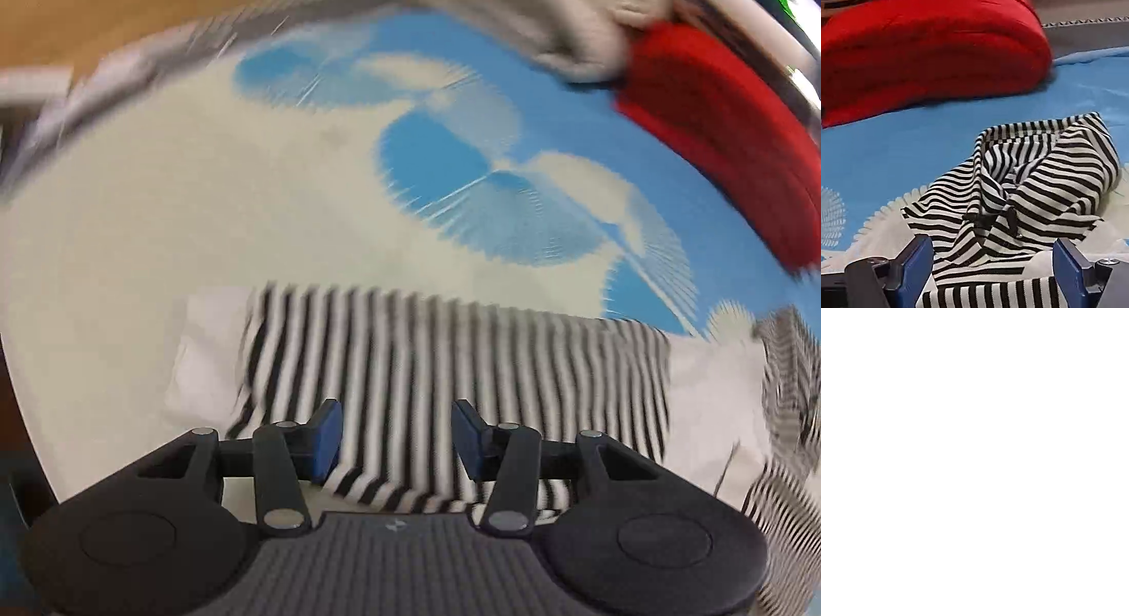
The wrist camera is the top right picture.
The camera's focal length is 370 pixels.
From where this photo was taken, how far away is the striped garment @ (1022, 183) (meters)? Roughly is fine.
I'd say 0.44 m.
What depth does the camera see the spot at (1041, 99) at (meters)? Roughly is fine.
About 0.75 m.
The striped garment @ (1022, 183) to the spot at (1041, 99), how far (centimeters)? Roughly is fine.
Straight line: 35 cm.
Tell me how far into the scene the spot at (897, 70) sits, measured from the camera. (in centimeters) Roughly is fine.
It's 78 cm away.
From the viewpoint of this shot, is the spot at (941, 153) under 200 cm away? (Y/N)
Y
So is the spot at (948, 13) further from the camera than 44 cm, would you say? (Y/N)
Y
